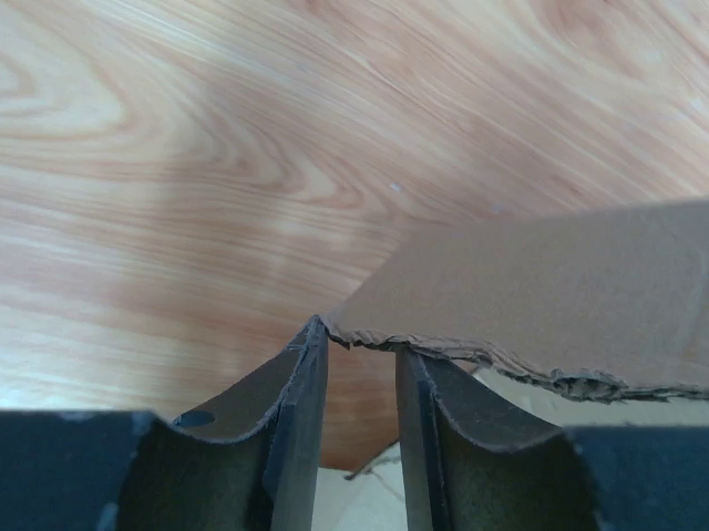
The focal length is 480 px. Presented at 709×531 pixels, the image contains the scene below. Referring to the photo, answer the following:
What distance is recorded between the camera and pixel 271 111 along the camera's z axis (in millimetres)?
205

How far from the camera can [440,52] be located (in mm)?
241

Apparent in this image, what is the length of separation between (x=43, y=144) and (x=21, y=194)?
0.02 meters

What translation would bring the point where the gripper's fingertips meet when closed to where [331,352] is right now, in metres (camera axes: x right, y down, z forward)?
(-0.012, 0.021, 0.071)

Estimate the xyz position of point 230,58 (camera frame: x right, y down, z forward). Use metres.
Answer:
(-0.050, -0.085, 0.196)

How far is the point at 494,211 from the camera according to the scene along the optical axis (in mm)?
260

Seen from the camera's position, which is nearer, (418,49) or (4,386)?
(4,386)

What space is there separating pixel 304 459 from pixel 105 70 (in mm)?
162

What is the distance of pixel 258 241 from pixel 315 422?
0.11 m

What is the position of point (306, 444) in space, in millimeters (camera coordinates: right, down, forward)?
(-9, 34, 91)

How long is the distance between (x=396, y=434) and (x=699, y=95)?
0.33m

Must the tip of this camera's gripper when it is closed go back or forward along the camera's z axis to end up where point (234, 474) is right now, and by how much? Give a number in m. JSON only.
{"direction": "back", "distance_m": 0.103}

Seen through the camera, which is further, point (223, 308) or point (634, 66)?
point (634, 66)

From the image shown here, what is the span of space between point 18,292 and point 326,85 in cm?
14.6

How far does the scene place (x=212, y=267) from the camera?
7.72 inches

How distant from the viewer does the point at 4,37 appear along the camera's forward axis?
16.4 cm

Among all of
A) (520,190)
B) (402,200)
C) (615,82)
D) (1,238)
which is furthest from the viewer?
(615,82)

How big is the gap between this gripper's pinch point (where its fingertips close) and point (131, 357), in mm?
95

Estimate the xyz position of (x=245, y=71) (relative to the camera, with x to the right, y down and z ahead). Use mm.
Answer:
(-45, -80, 199)

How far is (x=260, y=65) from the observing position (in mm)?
202

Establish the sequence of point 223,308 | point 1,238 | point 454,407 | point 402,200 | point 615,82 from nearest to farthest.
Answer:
point 454,407 < point 1,238 < point 223,308 < point 402,200 < point 615,82

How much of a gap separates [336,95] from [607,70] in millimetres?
191

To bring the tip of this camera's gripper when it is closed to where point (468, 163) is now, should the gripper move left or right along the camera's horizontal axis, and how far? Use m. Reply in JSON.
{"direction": "right", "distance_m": 0.058}

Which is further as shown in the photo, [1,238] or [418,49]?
[418,49]

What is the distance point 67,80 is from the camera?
17.2 cm

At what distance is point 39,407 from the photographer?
0.17 m

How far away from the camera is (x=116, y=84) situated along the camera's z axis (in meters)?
0.18
